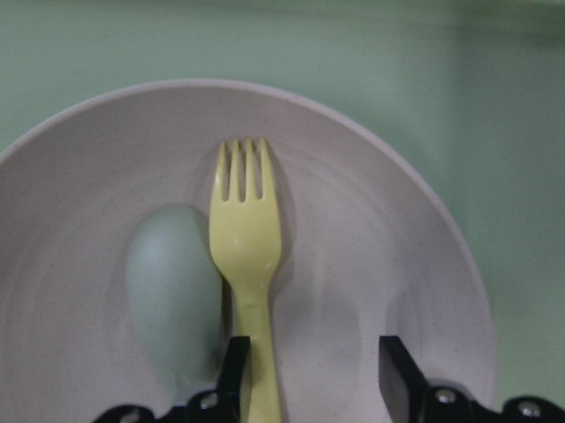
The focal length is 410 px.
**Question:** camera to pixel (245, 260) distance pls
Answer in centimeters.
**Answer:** 14.3cm

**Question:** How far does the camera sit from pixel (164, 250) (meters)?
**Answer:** 0.151m

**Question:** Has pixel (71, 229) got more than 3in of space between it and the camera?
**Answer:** yes

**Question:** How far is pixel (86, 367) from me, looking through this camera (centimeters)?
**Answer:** 16.2cm

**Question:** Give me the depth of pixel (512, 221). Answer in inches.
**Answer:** 6.5in

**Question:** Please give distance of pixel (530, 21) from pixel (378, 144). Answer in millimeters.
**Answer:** 81mm

